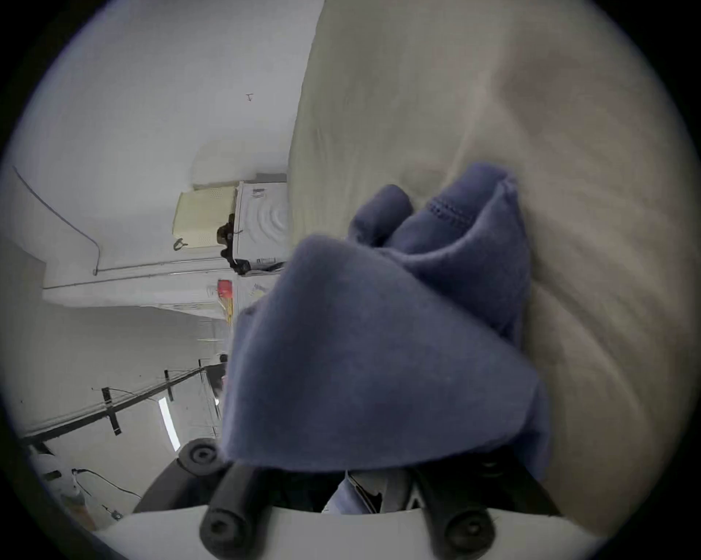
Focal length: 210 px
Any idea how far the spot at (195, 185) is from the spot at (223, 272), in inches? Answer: 36 in
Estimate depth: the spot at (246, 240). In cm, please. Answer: 111 cm
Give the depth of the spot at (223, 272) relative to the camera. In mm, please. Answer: 1827 mm
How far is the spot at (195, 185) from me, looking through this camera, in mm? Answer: 1186 mm
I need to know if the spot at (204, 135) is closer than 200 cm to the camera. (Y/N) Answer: Y
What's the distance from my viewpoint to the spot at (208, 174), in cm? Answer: 113 cm
